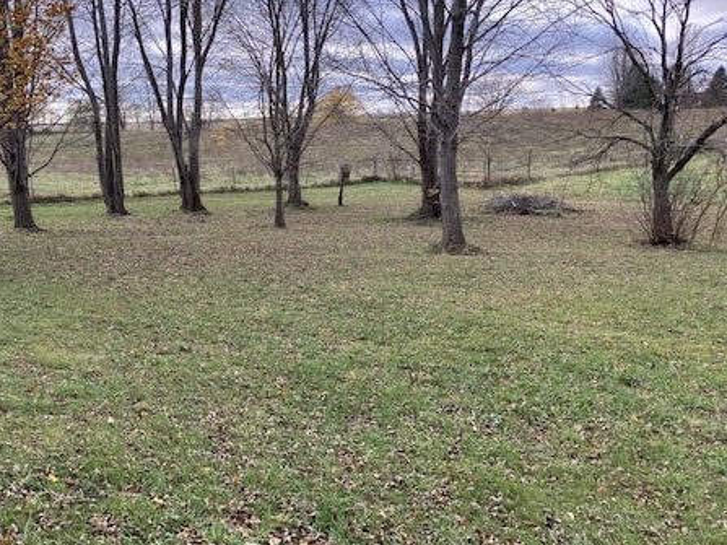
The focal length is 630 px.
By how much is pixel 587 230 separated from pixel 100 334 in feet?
38.3

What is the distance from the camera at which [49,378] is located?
4.43 m

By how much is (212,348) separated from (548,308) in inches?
143

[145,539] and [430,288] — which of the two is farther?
[430,288]

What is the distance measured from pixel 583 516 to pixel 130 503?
2130mm

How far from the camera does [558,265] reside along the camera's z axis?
9650 millimetres

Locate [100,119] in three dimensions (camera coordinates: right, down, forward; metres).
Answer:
(-8.21, -4.76, 19.07)

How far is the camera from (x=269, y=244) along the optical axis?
11853 millimetres

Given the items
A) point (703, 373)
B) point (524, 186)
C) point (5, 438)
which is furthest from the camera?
point (524, 186)

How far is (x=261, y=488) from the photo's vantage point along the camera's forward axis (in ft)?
10.5

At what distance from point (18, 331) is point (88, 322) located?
0.63 m

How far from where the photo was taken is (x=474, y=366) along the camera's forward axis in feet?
16.7

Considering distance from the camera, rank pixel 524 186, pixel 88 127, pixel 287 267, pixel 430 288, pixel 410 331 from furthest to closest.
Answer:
pixel 524 186 > pixel 88 127 > pixel 287 267 > pixel 430 288 > pixel 410 331

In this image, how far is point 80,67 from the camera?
55.9 ft

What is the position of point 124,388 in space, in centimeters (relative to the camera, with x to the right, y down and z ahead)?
(-168, 81, 436)

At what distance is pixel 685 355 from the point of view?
5432 mm

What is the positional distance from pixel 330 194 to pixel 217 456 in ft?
73.6

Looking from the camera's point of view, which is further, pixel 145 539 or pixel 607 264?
pixel 607 264

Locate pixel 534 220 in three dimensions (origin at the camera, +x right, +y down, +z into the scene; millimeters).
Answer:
(4293, -1330, 16476)

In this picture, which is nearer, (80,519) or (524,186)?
(80,519)

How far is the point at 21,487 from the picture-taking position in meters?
2.99

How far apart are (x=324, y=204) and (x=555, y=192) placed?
8.26 metres

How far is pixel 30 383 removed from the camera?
14.1 feet
